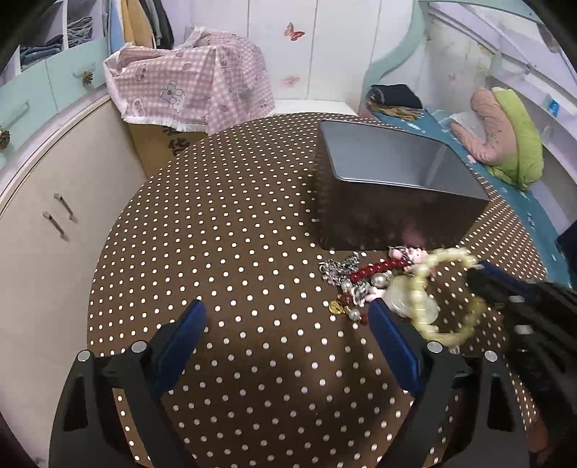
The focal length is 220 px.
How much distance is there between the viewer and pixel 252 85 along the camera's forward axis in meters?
0.86

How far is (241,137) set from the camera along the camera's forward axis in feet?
0.96

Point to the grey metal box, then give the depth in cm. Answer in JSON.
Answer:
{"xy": [389, 187], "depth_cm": 12.6}

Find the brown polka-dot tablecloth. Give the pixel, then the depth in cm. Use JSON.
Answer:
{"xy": [216, 252], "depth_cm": 17.4}

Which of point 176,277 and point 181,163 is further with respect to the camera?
point 181,163

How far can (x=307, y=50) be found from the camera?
1.03 m

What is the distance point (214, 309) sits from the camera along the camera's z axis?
14.6 cm

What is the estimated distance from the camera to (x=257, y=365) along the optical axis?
0.407 ft

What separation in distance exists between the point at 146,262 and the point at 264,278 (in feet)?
0.35

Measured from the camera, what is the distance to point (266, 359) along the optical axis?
0.13 metres

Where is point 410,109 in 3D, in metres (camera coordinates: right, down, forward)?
(0.783, -0.856, 1.110)

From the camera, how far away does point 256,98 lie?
1.03 metres

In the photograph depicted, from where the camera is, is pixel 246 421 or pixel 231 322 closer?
pixel 246 421

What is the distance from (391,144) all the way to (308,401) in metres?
0.23

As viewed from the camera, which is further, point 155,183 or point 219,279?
point 155,183

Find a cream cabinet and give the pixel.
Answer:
[53,223]

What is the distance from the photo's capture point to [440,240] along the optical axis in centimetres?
17.0

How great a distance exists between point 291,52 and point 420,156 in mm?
1400

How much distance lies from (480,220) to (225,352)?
319mm

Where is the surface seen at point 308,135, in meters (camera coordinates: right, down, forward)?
(0.028, -0.156, 0.300)
